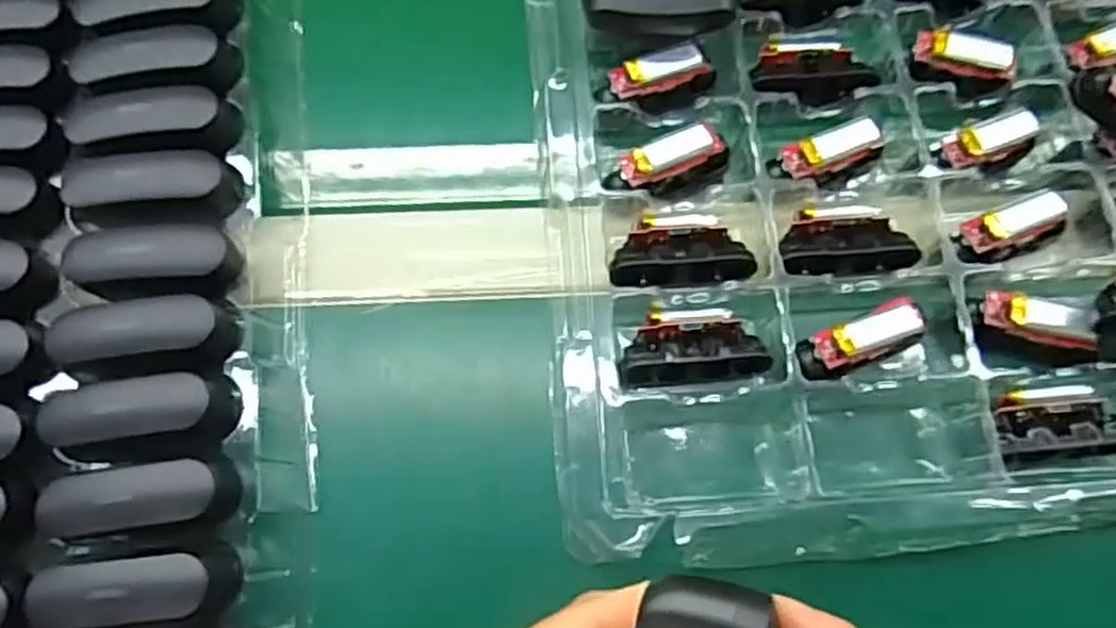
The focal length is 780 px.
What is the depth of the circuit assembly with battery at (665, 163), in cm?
34.4
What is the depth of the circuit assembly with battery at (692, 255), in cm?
33.6
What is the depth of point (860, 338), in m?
0.305
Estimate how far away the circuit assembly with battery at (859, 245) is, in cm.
33.7
